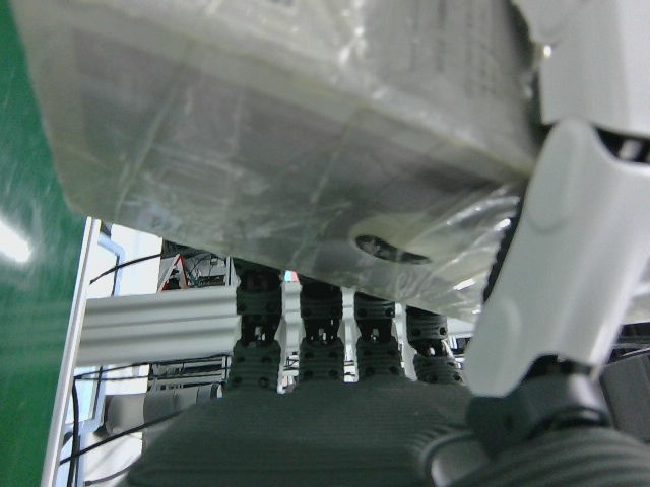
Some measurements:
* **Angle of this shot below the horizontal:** 0°
